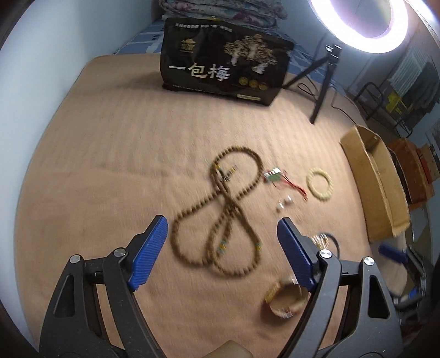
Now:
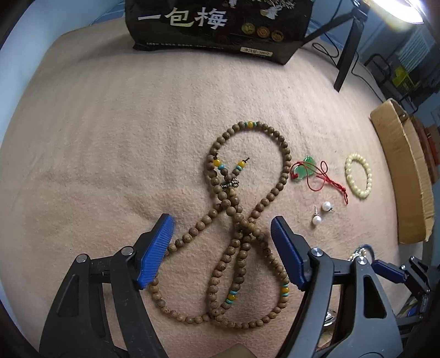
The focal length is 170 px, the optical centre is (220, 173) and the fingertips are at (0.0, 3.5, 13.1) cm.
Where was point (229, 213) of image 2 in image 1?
[224, 195]
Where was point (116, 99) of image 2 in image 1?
[153, 123]
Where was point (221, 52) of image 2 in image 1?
[224, 97]
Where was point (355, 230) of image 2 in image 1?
[316, 220]
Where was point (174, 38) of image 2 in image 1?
[193, 85]
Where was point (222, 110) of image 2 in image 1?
[222, 138]
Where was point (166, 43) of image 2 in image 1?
[187, 87]
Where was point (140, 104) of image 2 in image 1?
[171, 129]
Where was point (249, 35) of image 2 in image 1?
[243, 86]
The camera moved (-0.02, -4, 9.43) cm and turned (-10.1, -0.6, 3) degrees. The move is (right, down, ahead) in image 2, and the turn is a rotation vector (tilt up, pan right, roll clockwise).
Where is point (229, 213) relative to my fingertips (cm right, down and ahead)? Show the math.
Match in image 1: (224, 195)
Lens distortion: small
Corrected for the turn = (224, 195) rotated by (10.1, 0.6, -3) degrees = (226, 165)
Disparity in y = 165 - 213 = -48 px
Pixels from centre = 165 - 173 = -8 px
Depth = (focal length * move down - pixels from centre * move ahead) / disparity = (170 * (-4) - (-8) * 9.43) / (-48) = (-680 - (-75.44)) / (-48) = -604.56 / (-48) = 12.6 cm
Right of the camera = (x - centre x) * depth / focal length = (229 - 220) * 12.6 / 170 = 0.7 cm
Down from the camera = (y - centre y) * depth / focal length = (213 - 173) * 12.6 / 170 = 3.0 cm
Offset = (right, down, depth) - fingertips = (0.7, 3.0, 12.6) - (0.0, 3.5, 13.1) = (0.7, -0.5, -0.5) cm
Would closing now pinch that exact spot? yes
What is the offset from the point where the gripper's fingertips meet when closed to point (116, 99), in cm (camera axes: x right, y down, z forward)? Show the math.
Match in image 1: (153, 123)
Lens distortion: too large to triangulate
Depth ≈ 13.9 cm
Right of the camera ≈ -10.8 cm
Down from the camera ≈ -7.7 cm
Offset = (right, down, depth) - fingertips = (-10.8, -7.7, 13.9) - (0.0, 3.5, 13.1) = (-10.8, -11.2, 0.8) cm
Would closing now pinch that exact spot? no
